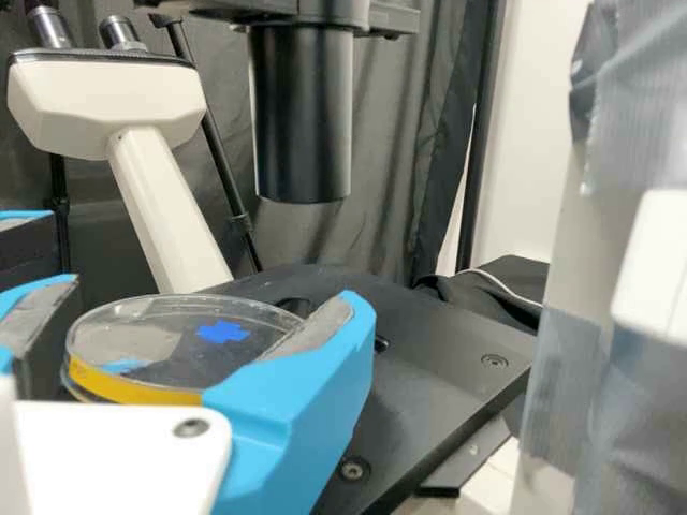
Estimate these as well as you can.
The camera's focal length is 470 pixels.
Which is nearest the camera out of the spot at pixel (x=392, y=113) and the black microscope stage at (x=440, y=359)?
the black microscope stage at (x=440, y=359)

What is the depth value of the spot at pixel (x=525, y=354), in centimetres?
23.7 centimetres

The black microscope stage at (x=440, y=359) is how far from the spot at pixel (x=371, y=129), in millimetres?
762 millimetres

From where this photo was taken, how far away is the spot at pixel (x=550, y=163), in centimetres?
88.0 centimetres

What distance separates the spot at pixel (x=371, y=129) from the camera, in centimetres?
93.1 centimetres

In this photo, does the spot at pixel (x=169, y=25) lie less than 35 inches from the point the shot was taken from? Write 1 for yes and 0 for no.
1

